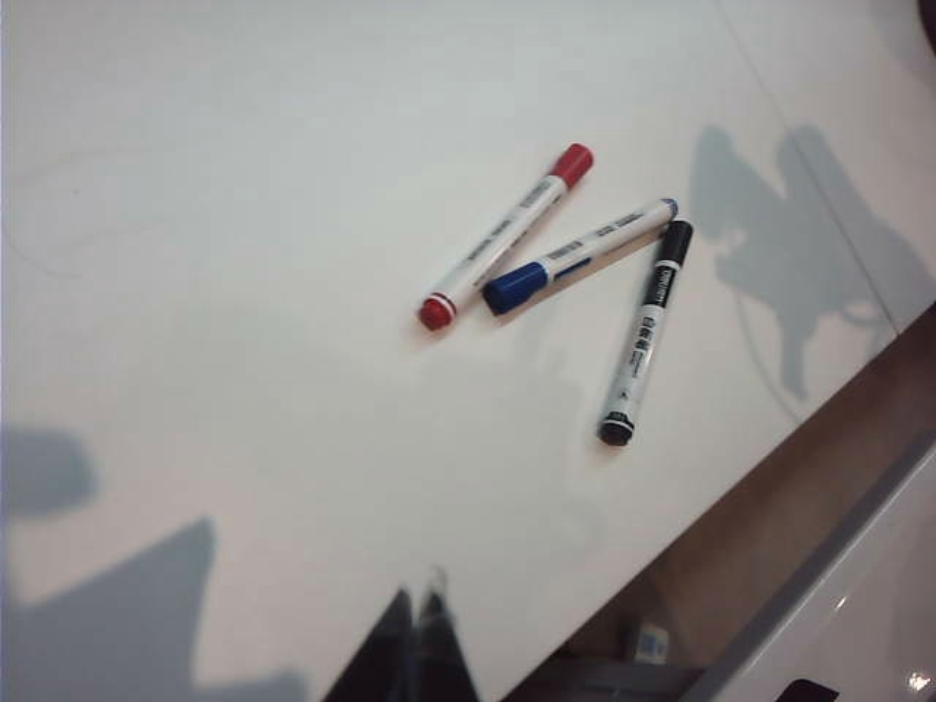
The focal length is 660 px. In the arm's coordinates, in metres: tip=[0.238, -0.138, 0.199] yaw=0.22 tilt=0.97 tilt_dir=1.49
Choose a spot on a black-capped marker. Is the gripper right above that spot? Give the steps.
Black-capped marker: at (616, 432)
Spot straight below the gripper: (256, 624)
Error right in the image ≈ 0.157 m
Error up in the image ≈ 0.092 m
Image right, in the arm's axes = (cos(yaw), sin(yaw)) = (cos(0.22), sin(0.22)) = (0.976, 0.218)
Image up, in the arm's axes = (-sin(yaw), cos(yaw)) = (-0.218, 0.976)
Move = error right × image right + error up × image up = 0.157 × (0.976, 0.218) + 0.092 × (-0.218, 0.976) = (0.133, 0.124) m
New position = tip + move = (0.238, -0.138) + (0.133, 0.124) = (0.371, -0.014) m
Distance to move = √(0.133² + 0.124²) = 0.182 m
Lined up (within 0.02 m)? 0.182 ≥ 0.02, so no
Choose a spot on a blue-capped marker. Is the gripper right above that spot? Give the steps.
Blue-capped marker: at (508, 291)
Spot straight below the gripper: (256, 624)
Error right in the image ≈ 0.091 m
Error up in the image ≈ 0.149 m
Image right, in the arm's axes = (cos(yaw), sin(yaw)) = (cos(0.22), sin(0.22)) = (0.976, 0.218)
Image up, in the arm's axes = (-sin(yaw), cos(yaw)) = (-0.218, 0.976)
Move = error right × image right + error up × image up = 0.091 × (0.976, 0.218) + 0.149 × (-0.218, 0.976) = (0.056, 0.165) m
New position = tip + move = (0.238, -0.138) + (0.056, 0.165) = (0.294, 0.027) m
Distance to move = √(0.056² + 0.165²) = 0.174 m
Lined up (within 0.02 m)? 0.174 ≥ 0.02, so no
